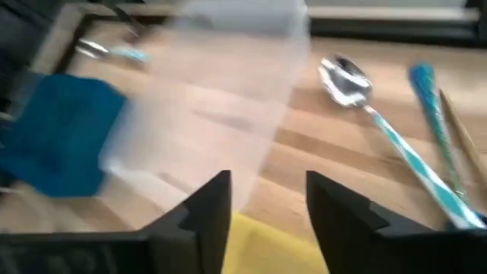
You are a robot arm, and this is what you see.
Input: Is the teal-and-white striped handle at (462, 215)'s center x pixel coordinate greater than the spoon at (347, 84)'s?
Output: yes
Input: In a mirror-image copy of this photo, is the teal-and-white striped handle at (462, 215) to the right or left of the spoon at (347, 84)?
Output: left
